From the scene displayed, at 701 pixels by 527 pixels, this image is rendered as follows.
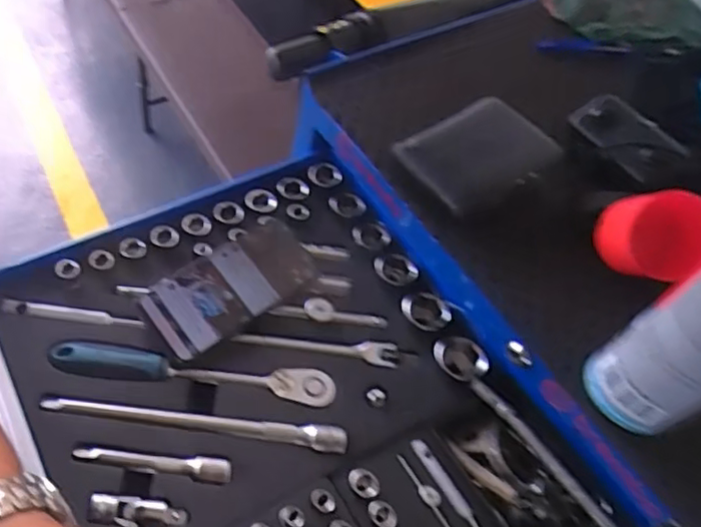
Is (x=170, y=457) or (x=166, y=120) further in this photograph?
(x=166, y=120)

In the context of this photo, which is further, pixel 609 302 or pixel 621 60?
pixel 621 60

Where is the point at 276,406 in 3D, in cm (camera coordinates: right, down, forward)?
(-6.3, 12.1, 50.9)

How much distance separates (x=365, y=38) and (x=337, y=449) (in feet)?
1.510

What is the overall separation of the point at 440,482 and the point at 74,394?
0.307m

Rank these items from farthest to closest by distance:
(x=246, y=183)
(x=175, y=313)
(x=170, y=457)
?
(x=246, y=183)
(x=175, y=313)
(x=170, y=457)

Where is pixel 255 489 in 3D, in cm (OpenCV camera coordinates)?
(-7.4, 17.6, 46.3)

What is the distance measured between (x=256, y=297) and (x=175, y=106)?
1439 millimetres

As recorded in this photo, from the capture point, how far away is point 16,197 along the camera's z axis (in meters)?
1.715

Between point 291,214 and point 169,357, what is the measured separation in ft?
0.637

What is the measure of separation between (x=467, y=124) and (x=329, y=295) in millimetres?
190

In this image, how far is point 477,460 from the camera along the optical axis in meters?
0.512

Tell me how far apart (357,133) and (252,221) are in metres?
0.136

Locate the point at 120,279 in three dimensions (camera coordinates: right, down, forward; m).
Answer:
(-0.214, 0.014, 0.541)

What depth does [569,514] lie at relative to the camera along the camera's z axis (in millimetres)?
500

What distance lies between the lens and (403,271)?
602 millimetres

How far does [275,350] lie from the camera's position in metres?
0.541

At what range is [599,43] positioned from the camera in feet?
2.225

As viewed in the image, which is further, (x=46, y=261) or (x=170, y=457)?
(x=46, y=261)

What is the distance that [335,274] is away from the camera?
59.8 cm

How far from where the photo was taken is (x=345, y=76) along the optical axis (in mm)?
630

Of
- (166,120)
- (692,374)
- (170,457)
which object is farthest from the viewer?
(166,120)

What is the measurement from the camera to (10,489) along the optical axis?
0.772 feet
